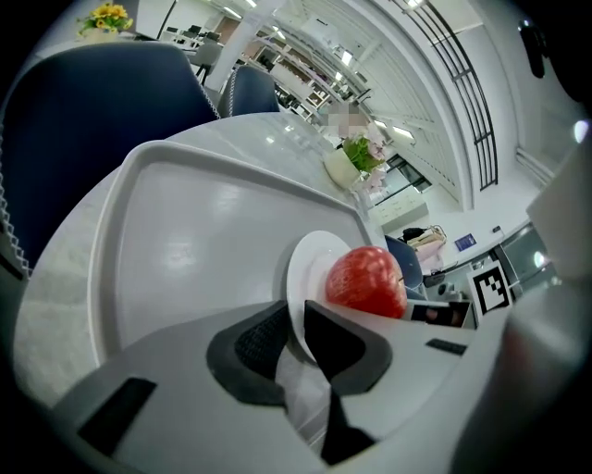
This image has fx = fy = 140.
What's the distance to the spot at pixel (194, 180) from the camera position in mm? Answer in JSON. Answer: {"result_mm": 106}
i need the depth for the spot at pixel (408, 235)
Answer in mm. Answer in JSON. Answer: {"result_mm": 2710}
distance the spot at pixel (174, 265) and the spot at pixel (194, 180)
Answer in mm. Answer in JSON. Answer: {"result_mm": 77}
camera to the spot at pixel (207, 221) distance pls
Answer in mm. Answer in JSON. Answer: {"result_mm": 102}
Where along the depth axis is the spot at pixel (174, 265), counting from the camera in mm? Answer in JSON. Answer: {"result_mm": 75}
